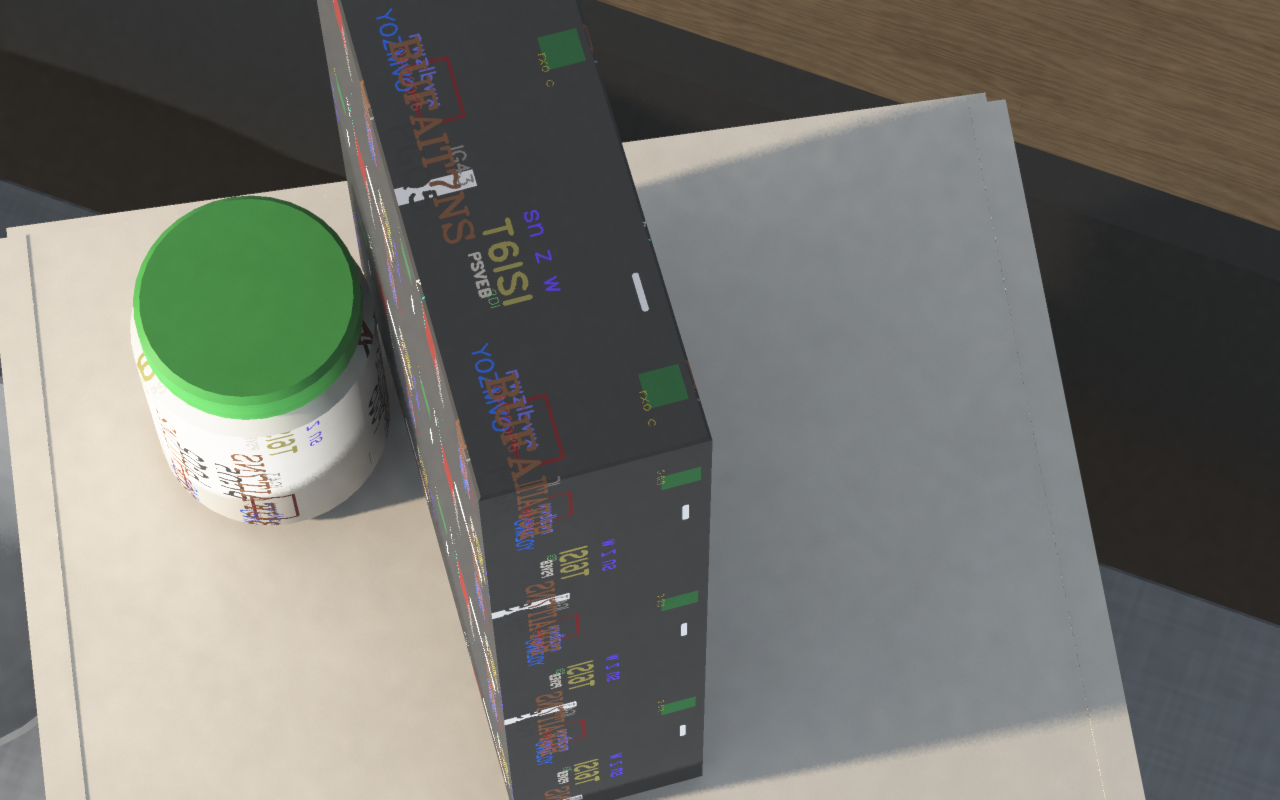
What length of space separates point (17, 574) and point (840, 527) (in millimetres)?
594

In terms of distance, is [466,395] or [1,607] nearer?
[466,395]

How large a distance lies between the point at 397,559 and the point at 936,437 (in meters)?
0.169

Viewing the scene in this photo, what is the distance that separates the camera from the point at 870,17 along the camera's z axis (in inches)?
112.77

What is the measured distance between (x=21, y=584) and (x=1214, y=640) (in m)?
0.501

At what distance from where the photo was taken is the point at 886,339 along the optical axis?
1319mm

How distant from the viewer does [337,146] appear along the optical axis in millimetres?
1855

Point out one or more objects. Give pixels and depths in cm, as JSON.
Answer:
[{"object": "jar", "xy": [260, 360], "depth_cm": 121.0}]

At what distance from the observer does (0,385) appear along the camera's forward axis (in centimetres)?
178.9

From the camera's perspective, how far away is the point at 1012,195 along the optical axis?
4.384ft

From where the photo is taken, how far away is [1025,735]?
50.11 inches

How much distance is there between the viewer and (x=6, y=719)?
1.754m

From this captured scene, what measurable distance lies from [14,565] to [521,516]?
2.670ft

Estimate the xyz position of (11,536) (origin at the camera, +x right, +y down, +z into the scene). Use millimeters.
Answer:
(-265, 58, 1801)

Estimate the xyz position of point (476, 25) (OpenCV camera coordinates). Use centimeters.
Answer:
(-4.0, -9.2, 104.5)

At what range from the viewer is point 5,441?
180.3cm

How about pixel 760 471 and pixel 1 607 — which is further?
pixel 1 607

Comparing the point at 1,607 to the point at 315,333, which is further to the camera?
the point at 1,607
